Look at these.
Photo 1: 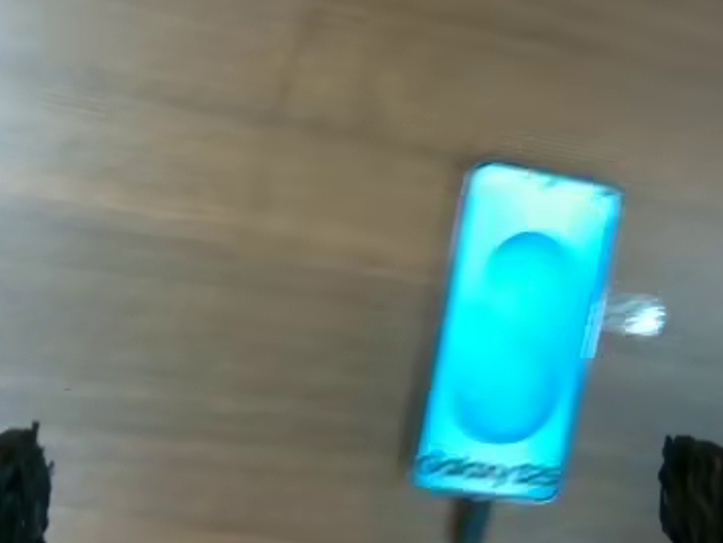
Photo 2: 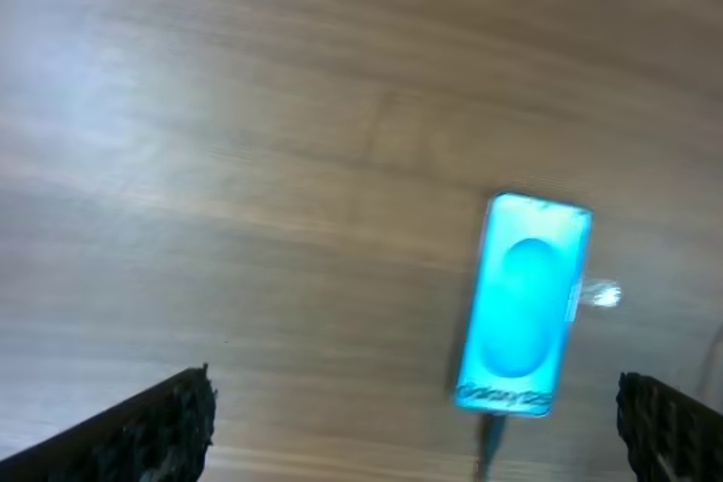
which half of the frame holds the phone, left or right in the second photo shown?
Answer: Right
